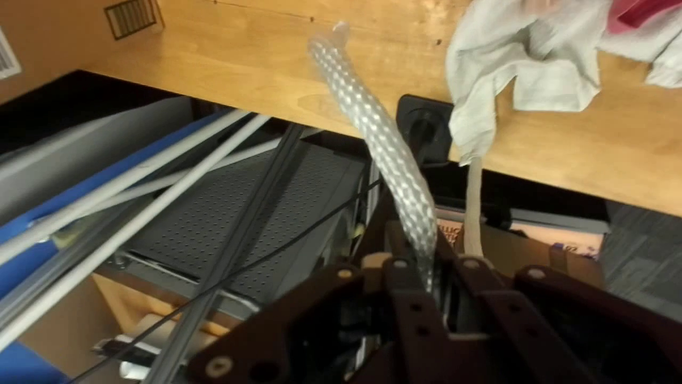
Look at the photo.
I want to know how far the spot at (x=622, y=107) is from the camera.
41.4 centimeters
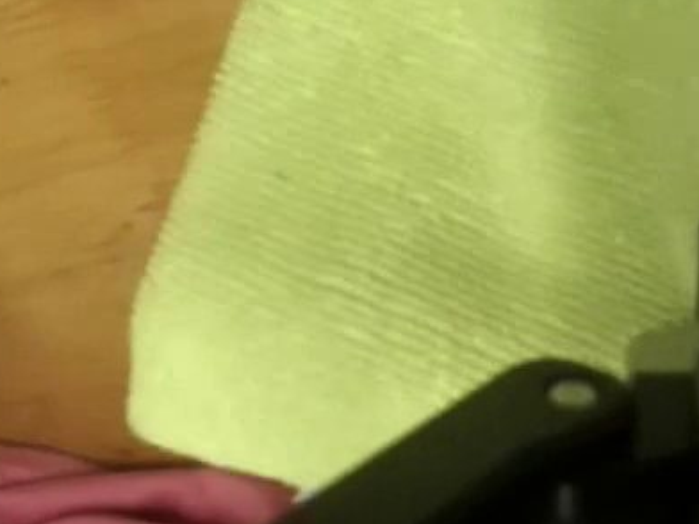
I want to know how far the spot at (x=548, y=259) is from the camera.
18.0 centimeters
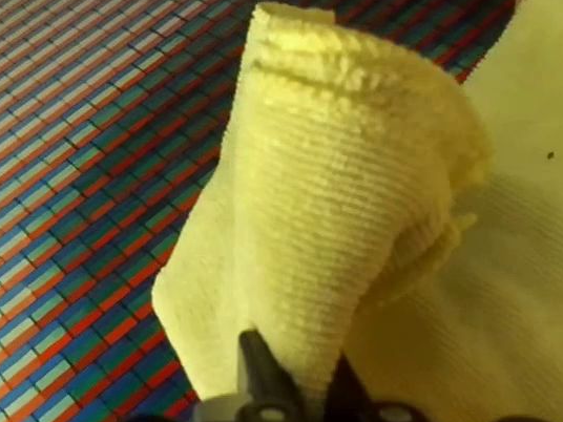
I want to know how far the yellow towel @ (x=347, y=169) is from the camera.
15.3 centimeters
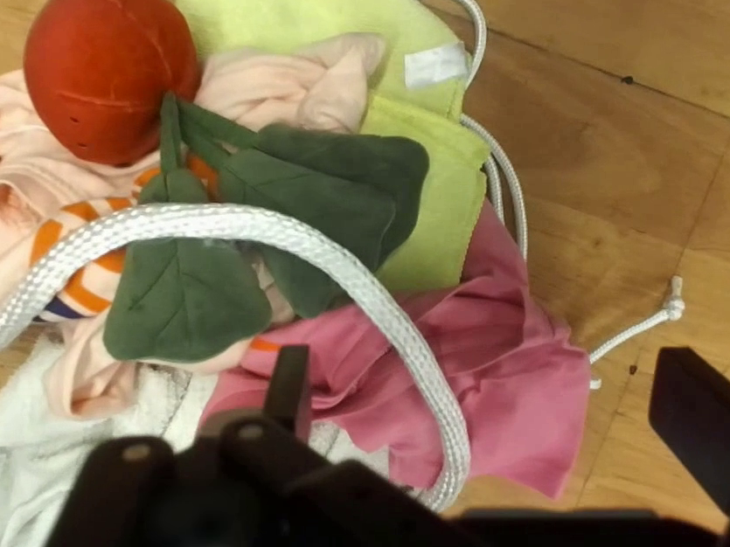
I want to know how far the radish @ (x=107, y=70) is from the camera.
26.9 centimeters
